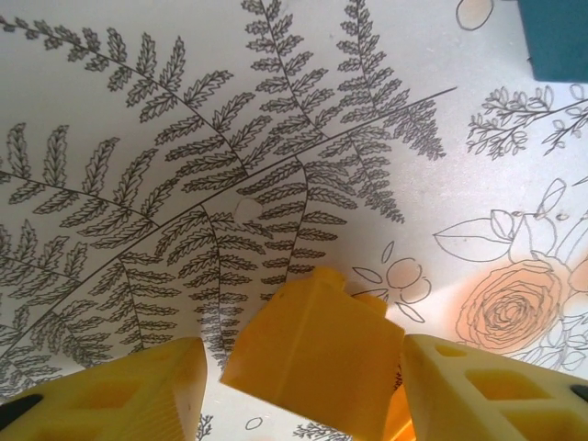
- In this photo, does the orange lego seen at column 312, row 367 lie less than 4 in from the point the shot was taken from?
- Yes
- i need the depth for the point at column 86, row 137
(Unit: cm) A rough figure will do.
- About 8 cm
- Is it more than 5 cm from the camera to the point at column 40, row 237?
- Yes
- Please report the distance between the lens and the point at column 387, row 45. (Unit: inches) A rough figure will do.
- About 3 in
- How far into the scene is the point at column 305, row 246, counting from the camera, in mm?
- About 94 mm
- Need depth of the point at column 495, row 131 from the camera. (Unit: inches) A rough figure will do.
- About 4 in
